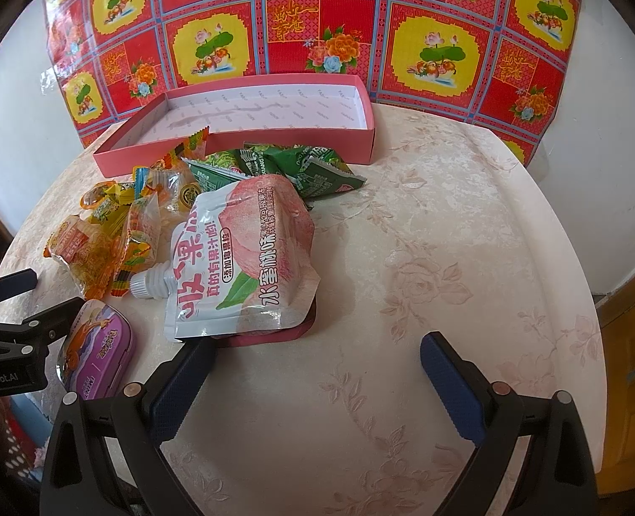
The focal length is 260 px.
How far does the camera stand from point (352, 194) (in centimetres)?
17.2

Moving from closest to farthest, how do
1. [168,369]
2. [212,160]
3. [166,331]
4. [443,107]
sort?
[168,369] < [166,331] < [212,160] < [443,107]

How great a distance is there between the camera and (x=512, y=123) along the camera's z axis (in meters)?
0.264

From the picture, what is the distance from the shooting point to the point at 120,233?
14.5 cm

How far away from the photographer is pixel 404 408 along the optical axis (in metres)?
0.093

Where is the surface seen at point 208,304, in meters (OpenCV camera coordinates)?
(-0.041, 0.018, 0.091)

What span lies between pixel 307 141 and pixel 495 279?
16.3cm

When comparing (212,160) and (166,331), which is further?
(212,160)

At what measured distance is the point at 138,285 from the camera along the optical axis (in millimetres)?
112

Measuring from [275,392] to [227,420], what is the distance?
2.6 centimetres

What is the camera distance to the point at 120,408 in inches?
1.97

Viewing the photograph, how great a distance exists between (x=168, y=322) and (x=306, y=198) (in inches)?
4.44

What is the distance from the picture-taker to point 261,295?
87mm

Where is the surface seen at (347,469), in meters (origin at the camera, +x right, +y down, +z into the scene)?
(0.012, 0.086, 0.078)

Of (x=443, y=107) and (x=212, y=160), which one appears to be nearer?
(x=212, y=160)

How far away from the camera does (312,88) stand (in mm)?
282

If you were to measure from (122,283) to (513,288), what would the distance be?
0.234 meters

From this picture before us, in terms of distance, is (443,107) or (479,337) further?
(443,107)

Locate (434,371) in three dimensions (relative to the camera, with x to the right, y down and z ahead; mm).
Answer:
(48, 46, 90)

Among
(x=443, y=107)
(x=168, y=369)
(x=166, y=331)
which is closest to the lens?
(x=168, y=369)

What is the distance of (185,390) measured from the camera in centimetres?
7.6

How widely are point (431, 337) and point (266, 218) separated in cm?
8.5

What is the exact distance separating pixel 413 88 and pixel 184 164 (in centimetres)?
29.3
